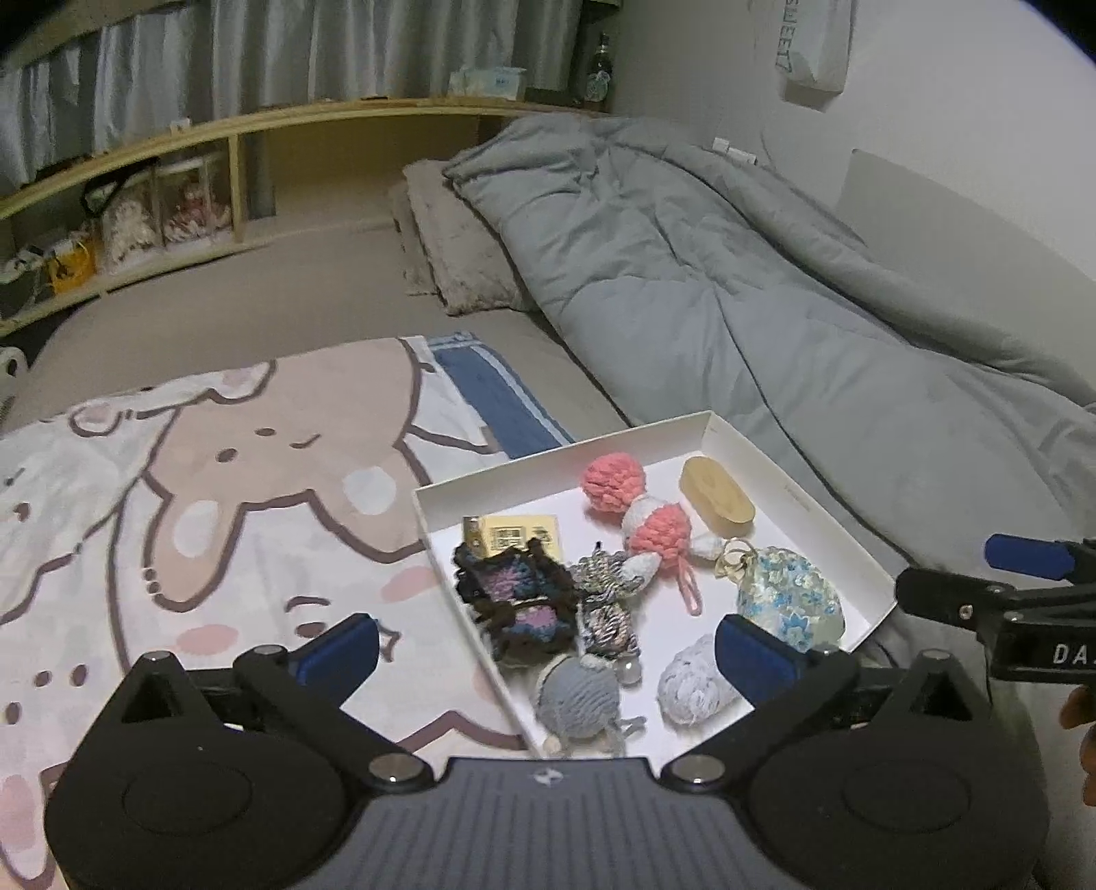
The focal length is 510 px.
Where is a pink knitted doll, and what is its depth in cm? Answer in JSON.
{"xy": [656, 526], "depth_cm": 37.1}
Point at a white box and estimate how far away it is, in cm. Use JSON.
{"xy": [542, 483], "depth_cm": 44.2}
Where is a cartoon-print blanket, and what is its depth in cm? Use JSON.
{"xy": [203, 517], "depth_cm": 37.9}
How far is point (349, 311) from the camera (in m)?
0.715
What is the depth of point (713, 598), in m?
0.387
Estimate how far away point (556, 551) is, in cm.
37.5
